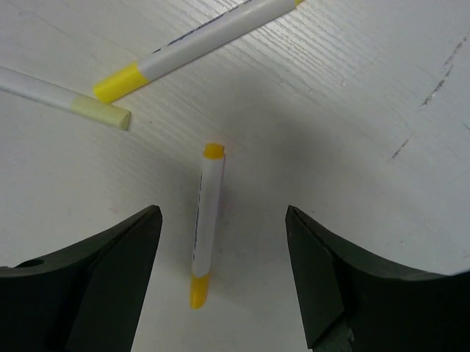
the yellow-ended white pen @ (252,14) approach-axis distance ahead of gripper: 7 centimetres
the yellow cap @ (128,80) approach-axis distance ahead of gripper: 6 centimetres
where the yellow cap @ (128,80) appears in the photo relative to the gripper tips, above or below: above
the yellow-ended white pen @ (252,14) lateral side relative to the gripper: right
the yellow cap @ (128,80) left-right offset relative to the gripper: left: 5 centimetres
